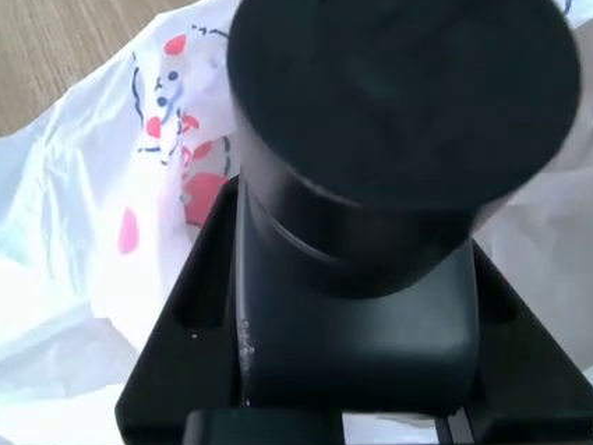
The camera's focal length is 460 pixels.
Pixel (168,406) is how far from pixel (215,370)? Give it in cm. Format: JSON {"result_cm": 1}
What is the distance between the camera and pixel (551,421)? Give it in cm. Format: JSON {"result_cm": 7}
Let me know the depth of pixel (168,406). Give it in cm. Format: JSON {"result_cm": 7}
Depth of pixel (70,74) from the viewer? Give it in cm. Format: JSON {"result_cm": 25}
